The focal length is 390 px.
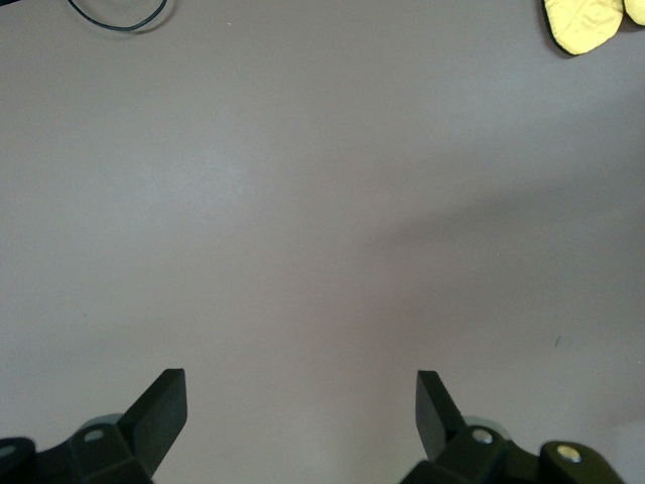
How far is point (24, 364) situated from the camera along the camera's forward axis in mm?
627

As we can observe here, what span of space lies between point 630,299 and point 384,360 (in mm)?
393

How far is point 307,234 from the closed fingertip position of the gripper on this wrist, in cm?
42.7

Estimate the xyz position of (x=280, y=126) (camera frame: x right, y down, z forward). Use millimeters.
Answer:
(-64, -170, 555)

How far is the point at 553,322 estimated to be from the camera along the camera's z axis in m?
0.609

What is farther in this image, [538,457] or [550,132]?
[550,132]

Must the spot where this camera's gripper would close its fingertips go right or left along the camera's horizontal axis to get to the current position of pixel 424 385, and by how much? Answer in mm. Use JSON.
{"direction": "right", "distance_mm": 45}

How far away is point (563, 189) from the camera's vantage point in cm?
57.0

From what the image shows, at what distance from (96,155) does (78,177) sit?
44 mm

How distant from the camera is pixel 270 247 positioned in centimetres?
58.8

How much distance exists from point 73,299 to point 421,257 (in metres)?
0.545

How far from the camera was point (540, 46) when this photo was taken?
534mm

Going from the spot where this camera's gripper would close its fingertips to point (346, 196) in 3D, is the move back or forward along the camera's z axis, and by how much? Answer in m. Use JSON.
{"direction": "forward", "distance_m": 0.408}

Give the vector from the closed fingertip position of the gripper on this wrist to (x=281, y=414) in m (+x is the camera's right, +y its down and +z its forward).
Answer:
(-0.062, 0.215, 0.477)

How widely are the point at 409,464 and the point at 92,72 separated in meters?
0.782

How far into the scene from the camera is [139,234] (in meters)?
0.586

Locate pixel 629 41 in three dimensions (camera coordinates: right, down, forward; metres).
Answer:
(0.416, -0.280, 0.532)

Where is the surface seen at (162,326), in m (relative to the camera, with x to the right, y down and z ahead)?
(-0.257, 0.126, 0.613)

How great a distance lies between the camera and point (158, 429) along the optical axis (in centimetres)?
12.8

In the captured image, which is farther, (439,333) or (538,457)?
(439,333)

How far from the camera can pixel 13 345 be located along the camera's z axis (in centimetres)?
62.1

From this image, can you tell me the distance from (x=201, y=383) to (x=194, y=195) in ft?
0.997

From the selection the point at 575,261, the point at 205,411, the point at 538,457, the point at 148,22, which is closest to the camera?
the point at 538,457

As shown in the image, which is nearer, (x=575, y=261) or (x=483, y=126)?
(x=483, y=126)

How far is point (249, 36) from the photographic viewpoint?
21.00 inches

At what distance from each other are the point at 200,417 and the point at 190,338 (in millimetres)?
141

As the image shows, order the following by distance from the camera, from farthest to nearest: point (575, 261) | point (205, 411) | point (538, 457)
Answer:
point (205, 411)
point (575, 261)
point (538, 457)
